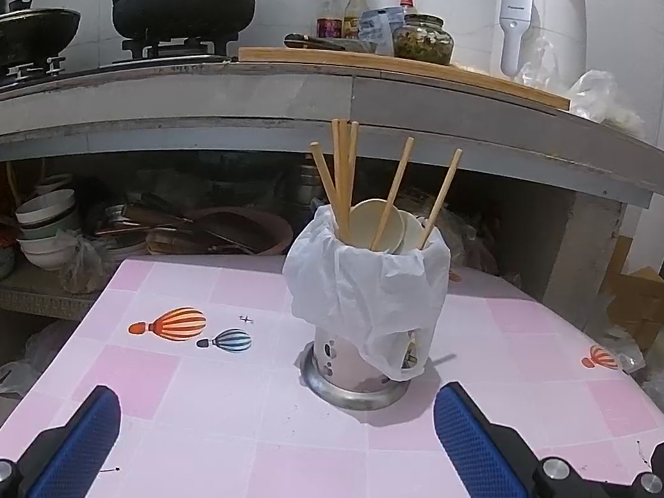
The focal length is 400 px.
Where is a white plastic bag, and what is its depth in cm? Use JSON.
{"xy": [380, 302], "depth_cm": 29.5}
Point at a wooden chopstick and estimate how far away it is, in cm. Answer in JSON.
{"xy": [430, 224], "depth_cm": 32.9}
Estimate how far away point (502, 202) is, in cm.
74.3
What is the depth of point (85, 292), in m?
0.73
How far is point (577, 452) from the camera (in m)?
0.29
